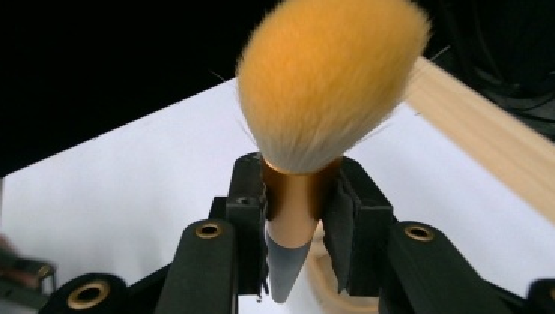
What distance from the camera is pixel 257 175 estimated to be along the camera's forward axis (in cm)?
9.0

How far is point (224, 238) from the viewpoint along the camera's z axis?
0.220 ft

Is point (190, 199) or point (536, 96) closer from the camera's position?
point (190, 199)

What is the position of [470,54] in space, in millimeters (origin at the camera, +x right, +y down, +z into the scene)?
(742, -396, 1291)

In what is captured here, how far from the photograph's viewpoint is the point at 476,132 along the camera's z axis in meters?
0.400

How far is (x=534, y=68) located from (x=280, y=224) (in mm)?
1544

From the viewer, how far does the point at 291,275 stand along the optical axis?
0.148m

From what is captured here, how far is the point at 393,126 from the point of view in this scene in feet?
1.249

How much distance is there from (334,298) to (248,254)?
15.9cm

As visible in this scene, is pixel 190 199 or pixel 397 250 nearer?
pixel 397 250

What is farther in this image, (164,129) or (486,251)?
(164,129)

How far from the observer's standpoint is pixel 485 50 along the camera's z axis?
4.128ft

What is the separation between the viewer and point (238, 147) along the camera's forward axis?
398 millimetres

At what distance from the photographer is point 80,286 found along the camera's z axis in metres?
0.056

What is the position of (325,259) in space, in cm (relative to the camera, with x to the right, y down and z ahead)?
(3.3, 7.1, 22.9)

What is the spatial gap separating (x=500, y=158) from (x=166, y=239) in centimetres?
37.7

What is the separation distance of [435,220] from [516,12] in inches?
47.10
